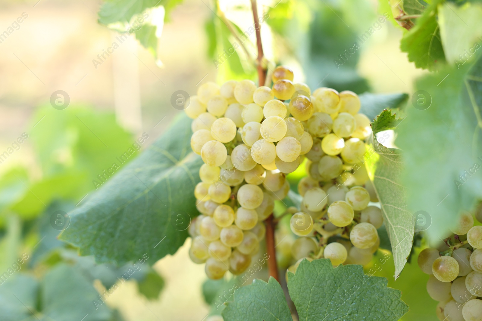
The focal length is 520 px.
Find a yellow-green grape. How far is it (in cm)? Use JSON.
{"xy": [265, 207], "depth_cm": 27.6}
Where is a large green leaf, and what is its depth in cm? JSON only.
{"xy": [142, 204], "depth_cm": 30.4}
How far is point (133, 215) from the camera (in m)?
0.301
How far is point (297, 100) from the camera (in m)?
0.254
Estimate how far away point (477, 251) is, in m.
0.233
